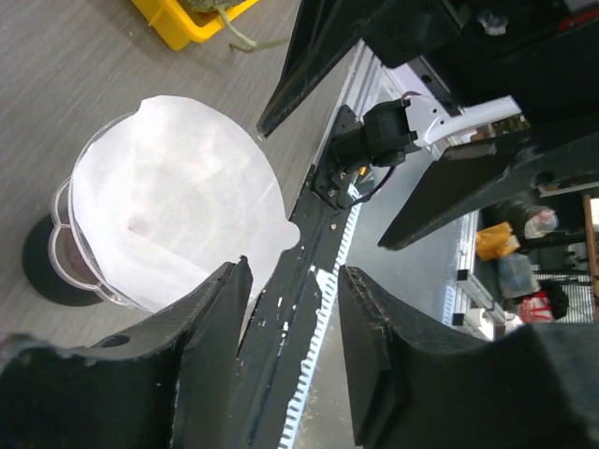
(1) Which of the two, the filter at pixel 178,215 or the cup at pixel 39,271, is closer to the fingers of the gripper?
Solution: The filter
